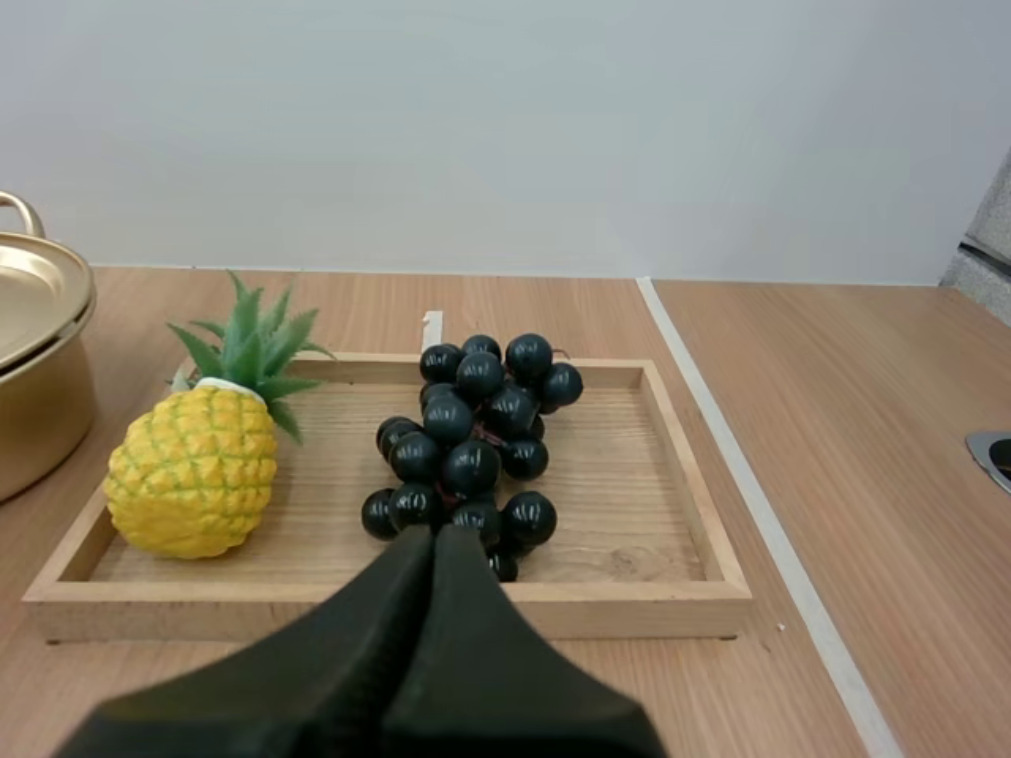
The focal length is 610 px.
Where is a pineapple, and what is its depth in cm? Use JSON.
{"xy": [195, 466], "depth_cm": 21.6}
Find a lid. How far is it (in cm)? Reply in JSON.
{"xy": [43, 277], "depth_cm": 30.4}
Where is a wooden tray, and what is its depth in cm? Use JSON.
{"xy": [637, 564], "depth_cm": 25.6}
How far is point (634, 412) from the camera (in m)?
0.339
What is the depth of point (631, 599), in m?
0.222
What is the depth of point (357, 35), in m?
0.380
